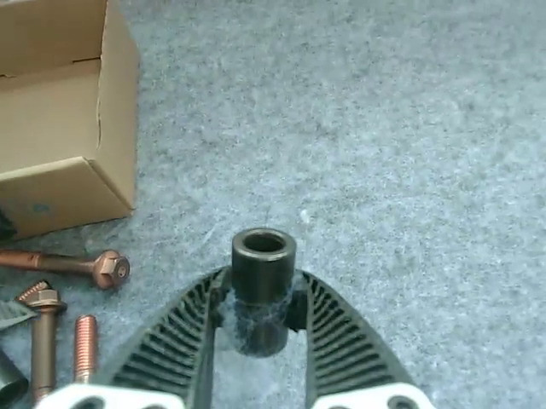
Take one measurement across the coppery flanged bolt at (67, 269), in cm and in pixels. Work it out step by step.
True span ≈ 5.8 cm
Opposite edges: (25, 269), (129, 269)
Span in pixels = 129 - 25 = 104 px
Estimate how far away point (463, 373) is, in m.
0.168
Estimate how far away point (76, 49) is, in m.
0.284
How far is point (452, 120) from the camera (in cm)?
24.0
